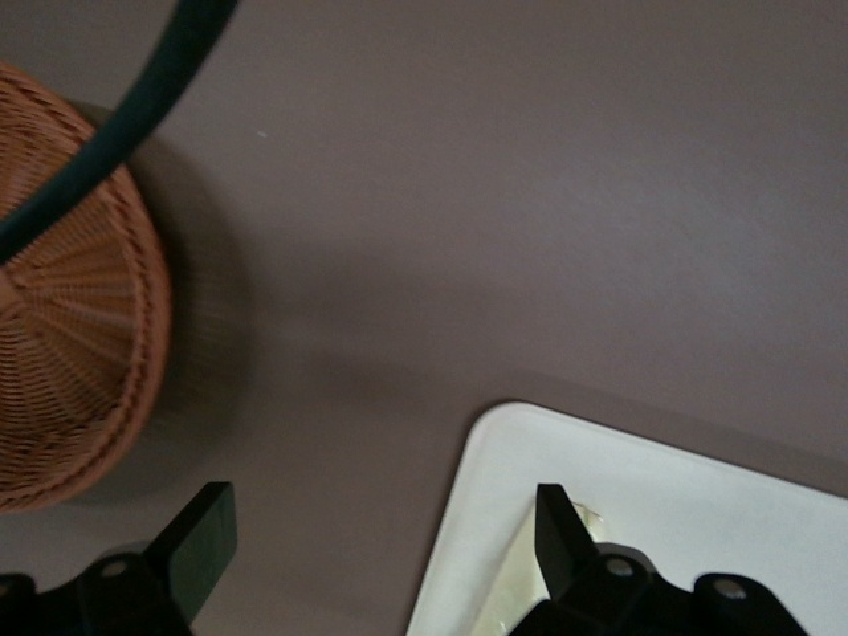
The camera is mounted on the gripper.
Query: What advance is still needed to bring the fingertips level with the sandwich seen at (508,590)?
(A) 0.18 m
(B) 0.12 m
(C) 0.40 m
(D) 0.26 m
Result: A
Query: What advance is still needed to bring the fingertips level with the tray seen at (663,492)?
(A) 0.34 m
(B) 0.17 m
Result: B
Query: What advance is still needed to bring the fingertips level with the basket seen at (66,358)?
(A) 0.14 m
(B) 0.10 m
(C) 0.07 m
(D) 0.20 m
Result: D
Query: pointing at the tray seen at (663,492): required horizontal and vertical move
(A) left by 0.17 m and down by 0.09 m
(B) left by 0.17 m and up by 0.09 m
(C) right by 0.17 m and up by 0.09 m
(D) right by 0.17 m and down by 0.09 m
Result: D
